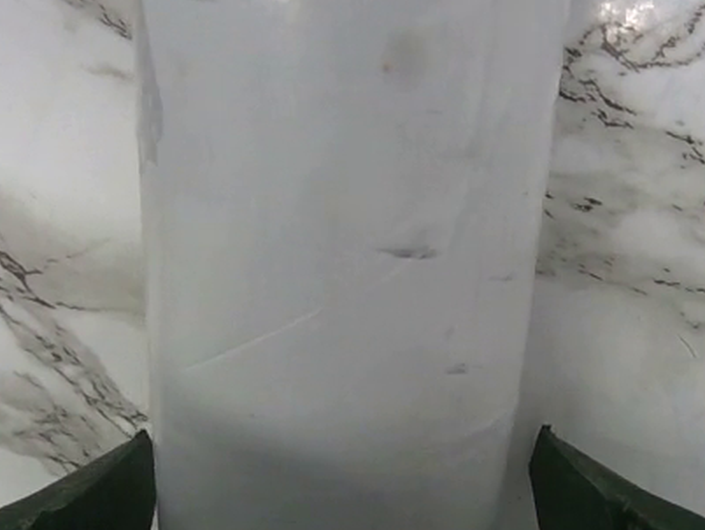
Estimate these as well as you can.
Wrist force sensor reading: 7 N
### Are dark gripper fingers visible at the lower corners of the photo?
Yes, they are.

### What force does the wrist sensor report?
7 N

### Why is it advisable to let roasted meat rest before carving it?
Resting allows the meat to retain more of its juices when it is carved.

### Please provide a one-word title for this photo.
Pale

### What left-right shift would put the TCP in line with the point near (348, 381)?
My estimate is 0.1in to the right.

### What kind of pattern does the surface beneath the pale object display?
Marble-like veining

